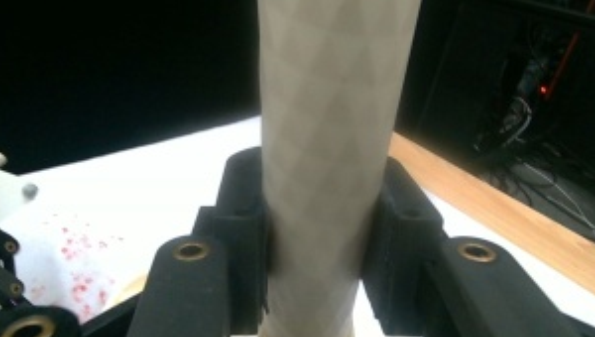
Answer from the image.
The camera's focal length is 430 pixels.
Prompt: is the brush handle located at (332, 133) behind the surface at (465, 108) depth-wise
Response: No

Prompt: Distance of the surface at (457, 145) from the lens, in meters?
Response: ~1.604 m

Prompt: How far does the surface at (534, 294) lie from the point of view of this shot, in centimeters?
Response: ~6.3 cm

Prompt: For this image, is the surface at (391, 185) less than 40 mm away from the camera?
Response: No

